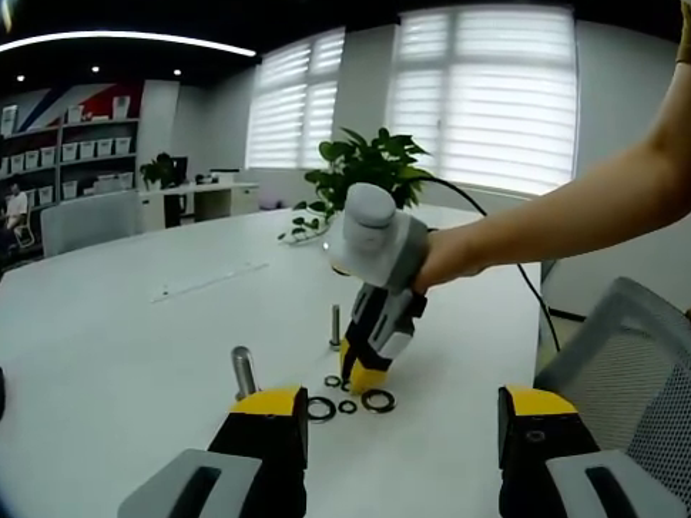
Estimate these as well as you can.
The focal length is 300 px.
1. distance from camera to the point at (278, 417)? Use cm. No need to be exact. Answer in JSON.
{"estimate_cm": 9}
2. Next: the point at (277, 170) or the point at (478, 427), which is closer to the camera? Answer in JSON.
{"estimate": "point at (478, 427)"}
3. Given 310 cm, is the point at (425, 69) nearer the camera than that? Answer in JSON.
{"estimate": true}
